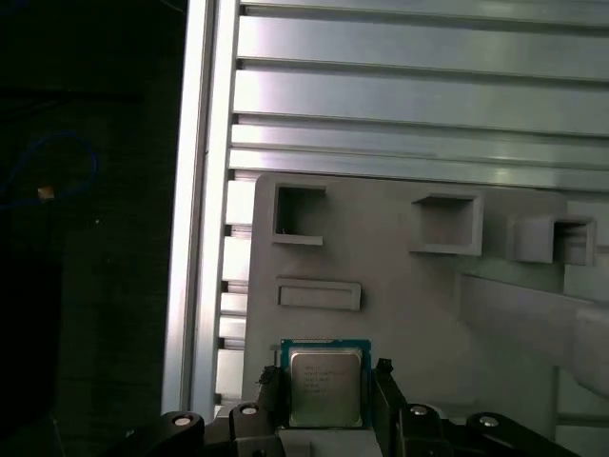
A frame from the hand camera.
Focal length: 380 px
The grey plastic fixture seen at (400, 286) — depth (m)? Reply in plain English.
The z-distance from the camera to the grey plastic fixture seen at (400, 286) is 0.260m.
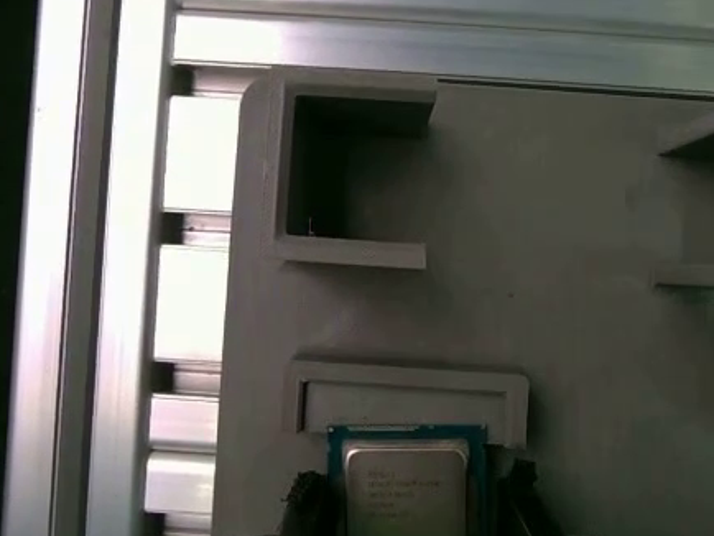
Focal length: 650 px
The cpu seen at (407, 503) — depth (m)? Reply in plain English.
The z-distance from the camera to the cpu seen at (407, 503) is 0.154m.
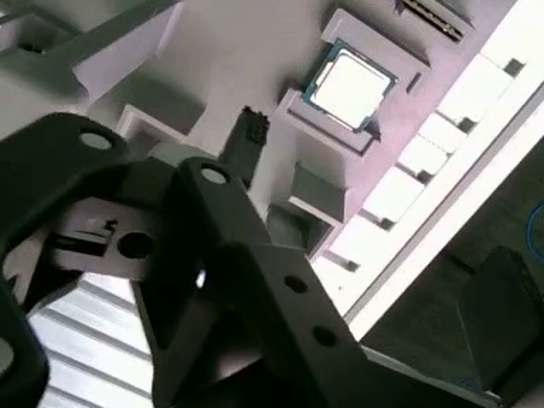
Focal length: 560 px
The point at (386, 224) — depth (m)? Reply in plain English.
The z-distance from the camera to the point at (386, 224) is 0.359m.
